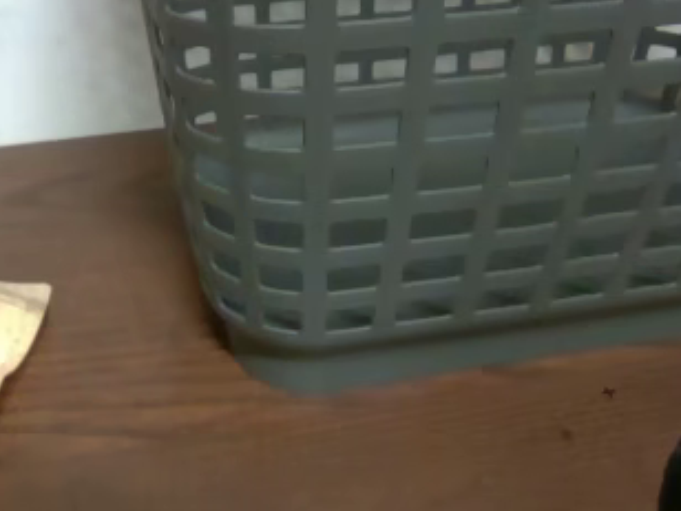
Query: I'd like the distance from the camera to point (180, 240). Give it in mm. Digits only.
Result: 458
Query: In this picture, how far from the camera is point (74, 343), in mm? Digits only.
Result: 367
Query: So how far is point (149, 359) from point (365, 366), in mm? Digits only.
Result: 110
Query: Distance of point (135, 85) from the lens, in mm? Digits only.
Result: 577
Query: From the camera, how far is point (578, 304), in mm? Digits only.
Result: 356
